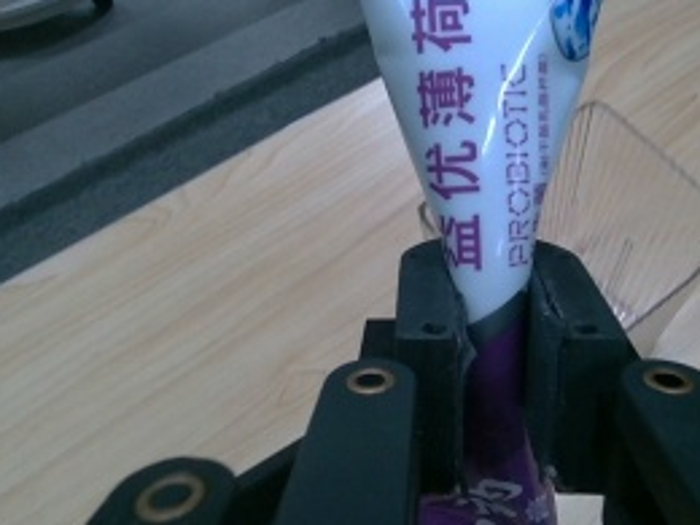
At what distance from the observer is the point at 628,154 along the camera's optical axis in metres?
0.261

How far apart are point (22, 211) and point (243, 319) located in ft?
3.822

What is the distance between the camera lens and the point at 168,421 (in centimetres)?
33.5

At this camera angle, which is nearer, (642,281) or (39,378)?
(642,281)

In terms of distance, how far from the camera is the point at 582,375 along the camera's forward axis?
0.075m

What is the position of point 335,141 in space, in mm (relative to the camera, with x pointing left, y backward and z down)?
(10, -442, -91)

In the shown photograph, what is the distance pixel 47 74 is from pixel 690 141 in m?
1.621

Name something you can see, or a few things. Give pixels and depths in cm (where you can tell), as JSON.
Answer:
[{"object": "toothpaste tube", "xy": [488, 176], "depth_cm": 7.9}, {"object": "table", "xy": [125, 378], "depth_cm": 35.5}, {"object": "clear plastic container", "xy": [647, 222]}]

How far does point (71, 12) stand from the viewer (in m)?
1.727

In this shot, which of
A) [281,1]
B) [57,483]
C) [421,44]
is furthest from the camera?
[281,1]

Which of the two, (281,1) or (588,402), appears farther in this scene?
(281,1)

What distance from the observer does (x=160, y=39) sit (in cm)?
161.9

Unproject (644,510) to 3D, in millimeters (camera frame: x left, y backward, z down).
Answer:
(-36, -67, 30)

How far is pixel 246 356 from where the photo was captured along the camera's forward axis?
1.145ft

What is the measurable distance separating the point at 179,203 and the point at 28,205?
3.521ft

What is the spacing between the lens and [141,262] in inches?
15.82

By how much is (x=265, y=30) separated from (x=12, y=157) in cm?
67.5

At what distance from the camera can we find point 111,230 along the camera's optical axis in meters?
0.422
